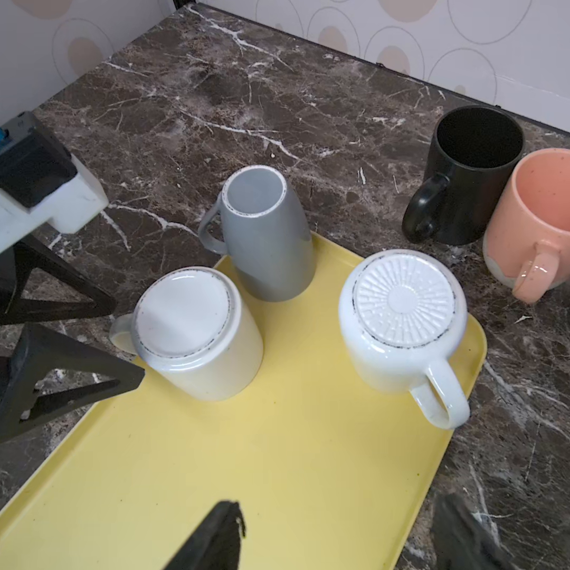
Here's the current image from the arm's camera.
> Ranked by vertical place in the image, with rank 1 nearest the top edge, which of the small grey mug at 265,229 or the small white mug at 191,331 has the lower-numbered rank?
the small grey mug
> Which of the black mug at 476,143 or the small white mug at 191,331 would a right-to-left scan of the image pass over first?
the black mug
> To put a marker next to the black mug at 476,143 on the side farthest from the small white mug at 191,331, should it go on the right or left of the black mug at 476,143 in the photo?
right
